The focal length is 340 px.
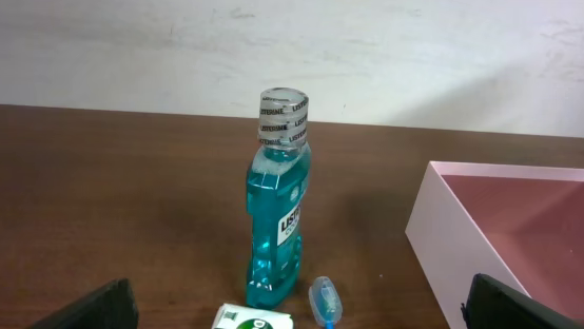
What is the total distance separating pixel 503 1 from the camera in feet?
1.779

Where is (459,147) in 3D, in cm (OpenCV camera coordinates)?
(29.2, -3.0, 58.6)

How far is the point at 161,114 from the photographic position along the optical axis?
0.609 m

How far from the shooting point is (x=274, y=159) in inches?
8.86

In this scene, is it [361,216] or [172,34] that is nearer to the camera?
[361,216]

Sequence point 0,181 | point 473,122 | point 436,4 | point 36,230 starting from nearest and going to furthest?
point 36,230 → point 0,181 → point 436,4 → point 473,122

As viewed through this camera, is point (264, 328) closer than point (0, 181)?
Yes

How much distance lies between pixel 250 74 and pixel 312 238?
33.8cm

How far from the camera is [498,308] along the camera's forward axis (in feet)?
0.257

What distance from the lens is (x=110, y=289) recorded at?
85mm

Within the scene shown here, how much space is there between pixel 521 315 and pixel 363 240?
11.77 inches

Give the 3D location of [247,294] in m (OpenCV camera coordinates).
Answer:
(-0.036, 0.104, 0.272)

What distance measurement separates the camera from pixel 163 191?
0.415 meters

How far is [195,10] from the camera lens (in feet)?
1.762

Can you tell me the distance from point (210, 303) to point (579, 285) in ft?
1.175

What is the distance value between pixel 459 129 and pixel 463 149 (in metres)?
0.086

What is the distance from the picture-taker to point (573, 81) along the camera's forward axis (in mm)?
612

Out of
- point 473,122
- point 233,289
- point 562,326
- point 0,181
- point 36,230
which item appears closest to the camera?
point 562,326

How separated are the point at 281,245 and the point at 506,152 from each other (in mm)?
514

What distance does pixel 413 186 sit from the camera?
0.466 m

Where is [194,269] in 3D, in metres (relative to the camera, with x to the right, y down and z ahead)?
(-0.089, 0.096, 0.314)

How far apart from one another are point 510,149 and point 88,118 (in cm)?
73.0

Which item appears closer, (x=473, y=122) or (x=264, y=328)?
(x=264, y=328)
